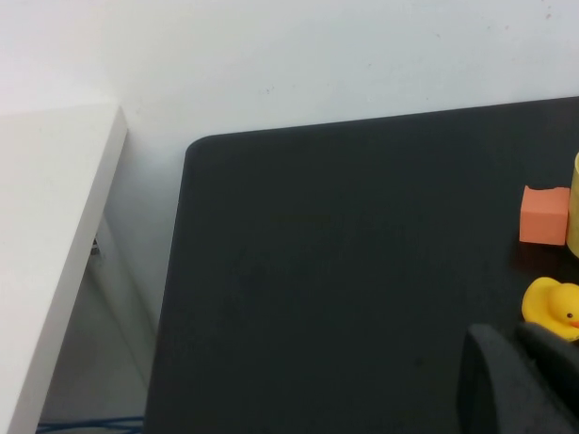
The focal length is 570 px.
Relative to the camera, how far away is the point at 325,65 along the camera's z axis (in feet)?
2.344

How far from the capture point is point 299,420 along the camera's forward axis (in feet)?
1.402

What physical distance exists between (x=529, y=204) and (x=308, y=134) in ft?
1.003

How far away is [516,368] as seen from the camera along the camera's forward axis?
0.094m

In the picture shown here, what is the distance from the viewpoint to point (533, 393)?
8.7 centimetres

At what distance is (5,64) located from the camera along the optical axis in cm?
70.3

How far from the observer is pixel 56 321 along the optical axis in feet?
1.573

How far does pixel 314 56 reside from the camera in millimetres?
706

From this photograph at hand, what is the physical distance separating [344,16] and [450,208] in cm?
25.9

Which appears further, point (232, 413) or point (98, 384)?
point (98, 384)

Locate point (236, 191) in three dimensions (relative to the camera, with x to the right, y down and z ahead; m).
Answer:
(-0.061, -0.029, 0.660)

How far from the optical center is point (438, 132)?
2.340 ft

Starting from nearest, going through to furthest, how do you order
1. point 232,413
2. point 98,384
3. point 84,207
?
point 232,413, point 84,207, point 98,384

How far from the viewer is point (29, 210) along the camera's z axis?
58.1 cm

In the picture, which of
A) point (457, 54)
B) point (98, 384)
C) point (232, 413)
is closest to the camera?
point (232, 413)

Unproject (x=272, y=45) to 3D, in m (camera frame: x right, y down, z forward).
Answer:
(-0.020, -0.207, 0.695)

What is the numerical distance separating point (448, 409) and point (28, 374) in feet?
1.012

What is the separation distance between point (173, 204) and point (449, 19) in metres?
0.454

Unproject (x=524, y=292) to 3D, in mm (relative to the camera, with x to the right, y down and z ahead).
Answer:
(204, 65, 501)

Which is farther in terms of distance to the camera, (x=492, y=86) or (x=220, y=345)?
(x=492, y=86)

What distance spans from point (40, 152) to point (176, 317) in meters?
0.292

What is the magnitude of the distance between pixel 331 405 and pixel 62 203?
34.2cm

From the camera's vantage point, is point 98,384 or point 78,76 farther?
point 98,384
